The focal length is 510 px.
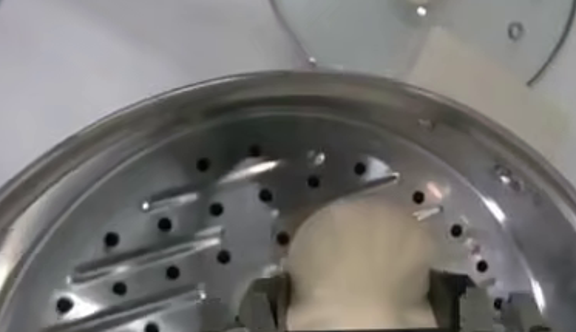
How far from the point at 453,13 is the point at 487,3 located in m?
0.03

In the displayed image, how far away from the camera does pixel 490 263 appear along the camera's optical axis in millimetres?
255

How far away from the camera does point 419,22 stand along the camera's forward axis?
1.387ft

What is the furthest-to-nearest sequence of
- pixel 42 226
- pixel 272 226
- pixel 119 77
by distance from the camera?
pixel 119 77 > pixel 272 226 > pixel 42 226

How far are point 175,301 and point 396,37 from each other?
0.28m

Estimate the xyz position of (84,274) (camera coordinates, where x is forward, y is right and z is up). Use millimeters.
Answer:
(242, -91, -49)

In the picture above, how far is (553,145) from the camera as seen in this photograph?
1.389ft

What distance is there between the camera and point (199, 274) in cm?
26.0

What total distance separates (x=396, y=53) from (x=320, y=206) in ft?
0.67

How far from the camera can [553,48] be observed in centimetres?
43.3

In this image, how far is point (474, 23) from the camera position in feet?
1.40

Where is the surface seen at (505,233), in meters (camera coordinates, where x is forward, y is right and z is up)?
(0.252, 0.112, -0.035)

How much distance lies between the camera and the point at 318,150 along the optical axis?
0.858ft

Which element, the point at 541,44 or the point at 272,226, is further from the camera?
the point at 541,44

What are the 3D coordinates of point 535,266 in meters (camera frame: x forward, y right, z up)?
(0.249, 0.127, -0.052)

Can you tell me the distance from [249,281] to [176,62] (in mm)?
207

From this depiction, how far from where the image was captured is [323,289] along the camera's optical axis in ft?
0.76

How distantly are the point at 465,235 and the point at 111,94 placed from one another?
0.28 m

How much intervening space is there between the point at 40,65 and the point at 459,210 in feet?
1.05

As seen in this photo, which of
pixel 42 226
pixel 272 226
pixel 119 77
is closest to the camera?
pixel 42 226

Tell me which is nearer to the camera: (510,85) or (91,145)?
(91,145)

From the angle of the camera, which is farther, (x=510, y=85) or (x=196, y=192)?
(x=510, y=85)

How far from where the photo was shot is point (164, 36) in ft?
1.34
